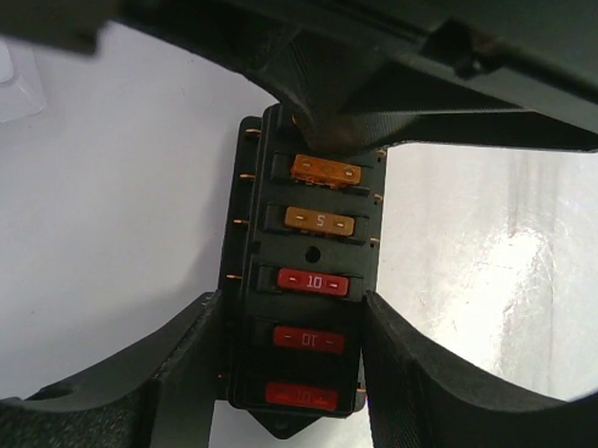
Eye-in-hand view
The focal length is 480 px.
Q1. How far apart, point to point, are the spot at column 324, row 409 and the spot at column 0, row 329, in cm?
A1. 10cm

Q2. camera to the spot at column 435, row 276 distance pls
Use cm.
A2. 17cm

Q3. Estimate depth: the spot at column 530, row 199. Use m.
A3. 0.18m

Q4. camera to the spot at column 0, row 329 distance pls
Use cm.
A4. 14cm

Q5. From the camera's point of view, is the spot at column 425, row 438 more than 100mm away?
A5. no

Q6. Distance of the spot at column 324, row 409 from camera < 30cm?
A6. yes

